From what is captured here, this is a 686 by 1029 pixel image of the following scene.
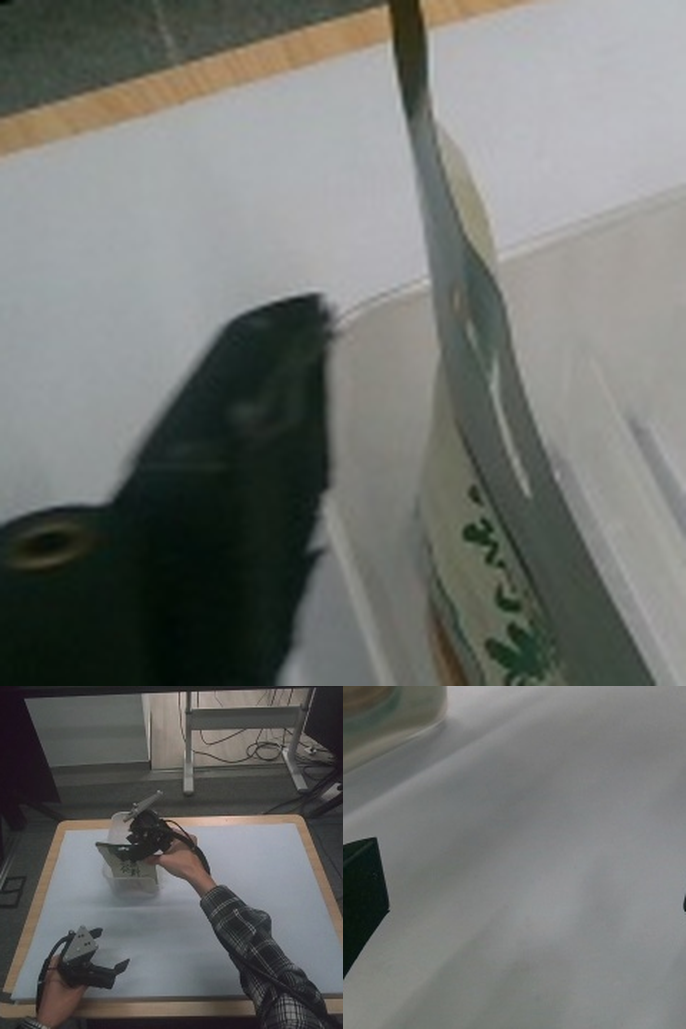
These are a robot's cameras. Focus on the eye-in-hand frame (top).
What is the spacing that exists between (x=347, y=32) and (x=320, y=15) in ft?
2.900

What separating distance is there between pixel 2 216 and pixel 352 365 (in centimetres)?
19.1

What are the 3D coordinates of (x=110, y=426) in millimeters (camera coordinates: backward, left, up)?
(-293, 67, -24)

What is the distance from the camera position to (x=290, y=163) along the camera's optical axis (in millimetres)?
336

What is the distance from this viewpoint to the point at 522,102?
0.340 metres

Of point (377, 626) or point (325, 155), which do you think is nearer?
point (377, 626)

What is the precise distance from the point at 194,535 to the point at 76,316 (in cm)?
25.3

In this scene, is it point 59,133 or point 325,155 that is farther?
point 59,133

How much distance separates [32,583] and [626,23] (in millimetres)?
345

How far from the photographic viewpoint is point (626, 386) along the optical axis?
0.785 feet

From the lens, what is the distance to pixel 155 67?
1.212m

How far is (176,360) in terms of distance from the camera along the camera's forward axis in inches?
11.85

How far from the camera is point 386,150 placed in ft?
1.092

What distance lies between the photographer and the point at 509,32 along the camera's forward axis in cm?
35.9

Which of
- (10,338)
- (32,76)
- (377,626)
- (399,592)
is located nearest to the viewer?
(377,626)

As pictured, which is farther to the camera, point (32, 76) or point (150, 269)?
point (32, 76)

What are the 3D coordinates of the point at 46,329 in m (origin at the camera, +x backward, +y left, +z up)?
(-0.314, 0.092, 0.004)

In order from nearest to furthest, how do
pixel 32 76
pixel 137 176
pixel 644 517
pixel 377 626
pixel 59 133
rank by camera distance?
pixel 377 626, pixel 644 517, pixel 137 176, pixel 59 133, pixel 32 76

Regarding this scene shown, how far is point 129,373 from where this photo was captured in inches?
11.85

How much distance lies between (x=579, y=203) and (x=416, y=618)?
0.166 meters

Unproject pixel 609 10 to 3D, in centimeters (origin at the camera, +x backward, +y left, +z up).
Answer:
(-35.9, -10.4, 13.1)

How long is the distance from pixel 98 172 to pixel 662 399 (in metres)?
0.209

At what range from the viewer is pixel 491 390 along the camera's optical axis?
0.094 m
